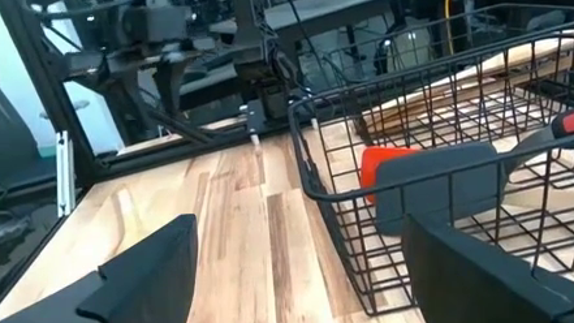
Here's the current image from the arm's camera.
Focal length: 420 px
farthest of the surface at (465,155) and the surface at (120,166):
the surface at (120,166)
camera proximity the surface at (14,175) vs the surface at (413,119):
the surface at (413,119)
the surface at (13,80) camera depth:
298 centimeters
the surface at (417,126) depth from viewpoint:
61 centimeters
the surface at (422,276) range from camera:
10 centimeters
